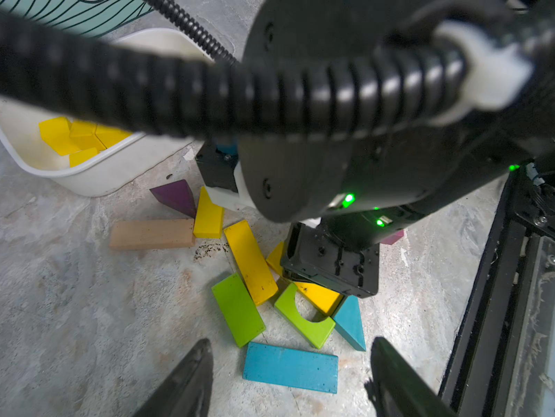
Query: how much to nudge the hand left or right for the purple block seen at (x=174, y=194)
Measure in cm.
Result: left by 13.6
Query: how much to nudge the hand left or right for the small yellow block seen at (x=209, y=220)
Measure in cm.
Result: left by 9.8
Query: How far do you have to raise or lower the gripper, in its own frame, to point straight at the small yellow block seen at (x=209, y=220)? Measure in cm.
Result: down by 4.5
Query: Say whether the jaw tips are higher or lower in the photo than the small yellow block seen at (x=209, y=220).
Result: lower
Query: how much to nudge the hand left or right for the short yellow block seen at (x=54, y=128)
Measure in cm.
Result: left by 29.8
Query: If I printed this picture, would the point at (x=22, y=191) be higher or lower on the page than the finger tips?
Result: higher
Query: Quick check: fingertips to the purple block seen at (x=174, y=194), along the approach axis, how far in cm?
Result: 18.9
